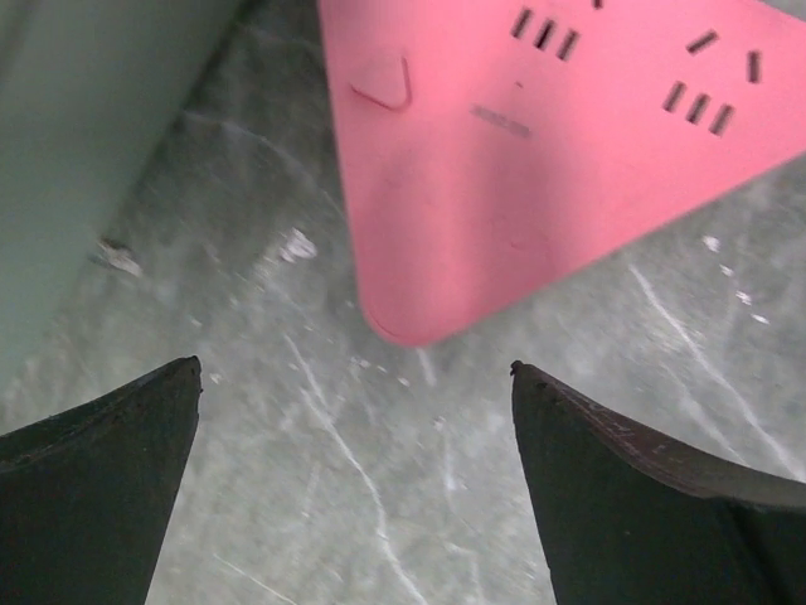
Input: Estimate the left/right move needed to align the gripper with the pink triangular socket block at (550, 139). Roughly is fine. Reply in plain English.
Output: Roughly 5cm to the right for the pink triangular socket block at (550, 139).
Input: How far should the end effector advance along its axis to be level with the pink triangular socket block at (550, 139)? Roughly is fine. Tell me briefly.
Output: Close to 4cm.
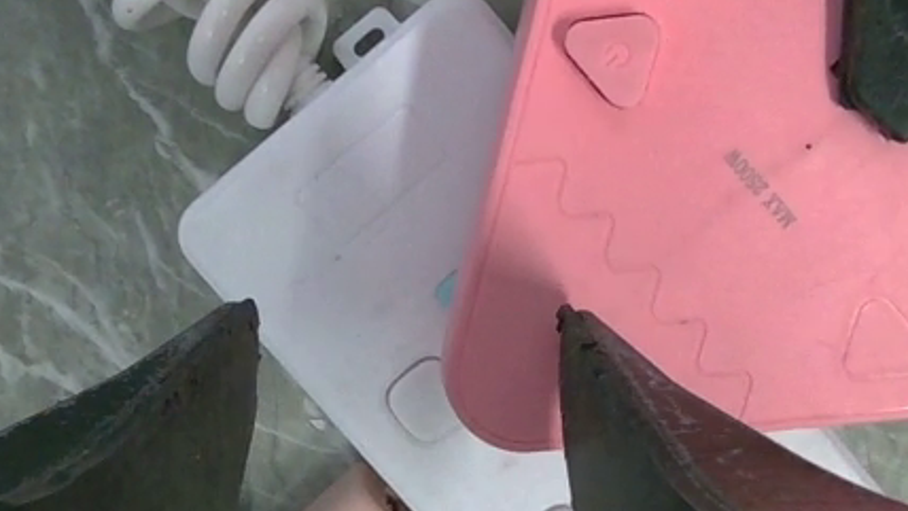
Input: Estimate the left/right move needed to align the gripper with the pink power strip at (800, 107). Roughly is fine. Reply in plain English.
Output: Roughly 6cm to the right for the pink power strip at (800, 107).
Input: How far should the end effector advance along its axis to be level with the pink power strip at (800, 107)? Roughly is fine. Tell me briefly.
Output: Close to 3cm.
